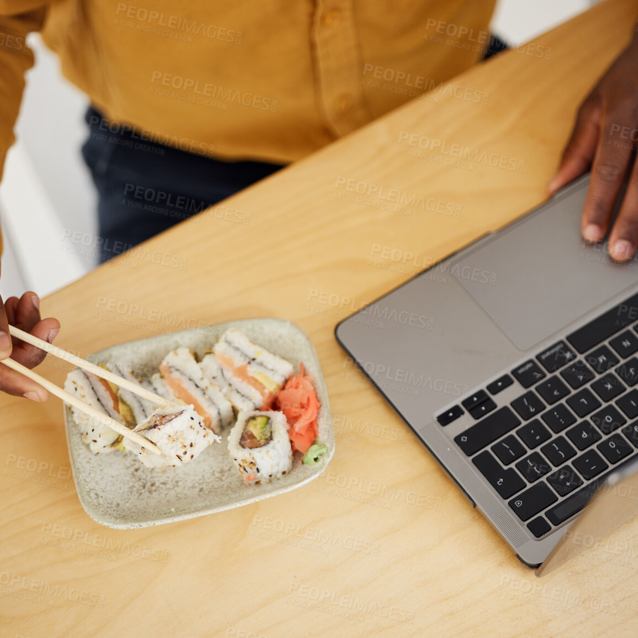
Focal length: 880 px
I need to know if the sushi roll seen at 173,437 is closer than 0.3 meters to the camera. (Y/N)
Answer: N
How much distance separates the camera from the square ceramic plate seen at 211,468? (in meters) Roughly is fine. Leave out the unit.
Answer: 0.56
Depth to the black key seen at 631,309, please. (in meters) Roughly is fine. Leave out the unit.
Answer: 0.58
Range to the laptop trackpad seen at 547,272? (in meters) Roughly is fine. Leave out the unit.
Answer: 0.61
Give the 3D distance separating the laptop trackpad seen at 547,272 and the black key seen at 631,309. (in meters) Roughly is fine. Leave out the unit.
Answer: 0.06
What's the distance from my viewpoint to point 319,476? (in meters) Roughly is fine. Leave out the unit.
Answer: 0.56
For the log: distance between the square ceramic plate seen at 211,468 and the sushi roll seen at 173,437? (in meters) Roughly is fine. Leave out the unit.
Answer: 0.05
